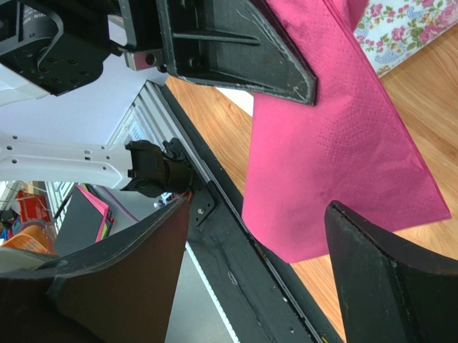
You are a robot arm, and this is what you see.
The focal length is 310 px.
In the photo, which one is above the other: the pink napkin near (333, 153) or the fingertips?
the pink napkin near (333, 153)

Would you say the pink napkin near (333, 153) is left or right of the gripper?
right

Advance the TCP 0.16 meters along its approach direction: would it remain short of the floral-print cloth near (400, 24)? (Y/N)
Y

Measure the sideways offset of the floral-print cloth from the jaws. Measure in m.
right 0.197 meters

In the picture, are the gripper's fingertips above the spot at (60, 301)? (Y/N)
Y

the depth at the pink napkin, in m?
0.143 meters

